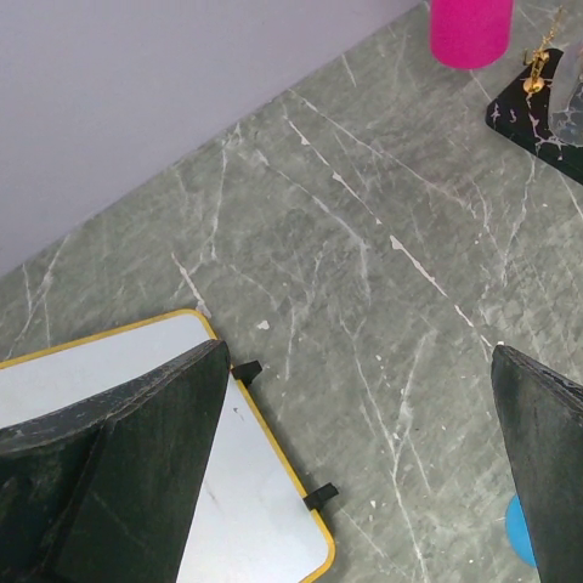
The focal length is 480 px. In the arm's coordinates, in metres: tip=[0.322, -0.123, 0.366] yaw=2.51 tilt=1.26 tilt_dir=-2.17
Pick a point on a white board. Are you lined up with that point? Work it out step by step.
White board: pixel (255, 533)
Spot straight below the gripper: (405, 445)
Offset right in the picture ≈ -0.130 m
Offset up in the picture ≈ -0.076 m
Picture right, in the arm's axes = (cos(yaw), sin(yaw)) = (cos(2.51), sin(2.51)) = (-0.807, 0.590)
Picture up, in the arm's axes = (-sin(yaw), cos(yaw)) = (-0.590, -0.807)
Move = offset right * picture right + offset up * picture up = -0.130 * (-0.807, 0.590) + (-0.076) * (-0.590, -0.807) = (0.150, -0.015) m
Goal = tip + move = (0.322, -0.123) + (0.150, -0.015) = (0.472, -0.138) m
Length of the move = sqrt(0.150^2 + (-0.015)^2) = 0.151 m
Lined up (within 0.02 m)? 0.151 >= 0.02, so no
